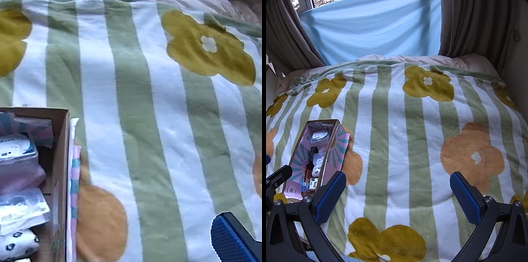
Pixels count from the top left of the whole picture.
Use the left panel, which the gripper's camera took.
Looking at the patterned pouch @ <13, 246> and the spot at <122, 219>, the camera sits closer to the patterned pouch @ <13, 246>.
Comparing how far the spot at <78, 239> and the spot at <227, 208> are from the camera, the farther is the spot at <227, 208>.
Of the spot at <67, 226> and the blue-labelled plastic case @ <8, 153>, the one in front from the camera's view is the spot at <67, 226>.
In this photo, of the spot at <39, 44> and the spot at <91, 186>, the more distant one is the spot at <39, 44>.
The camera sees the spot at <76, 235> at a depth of 37.1 centimeters.
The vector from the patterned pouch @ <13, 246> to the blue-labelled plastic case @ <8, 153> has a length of 14.4 centimeters.
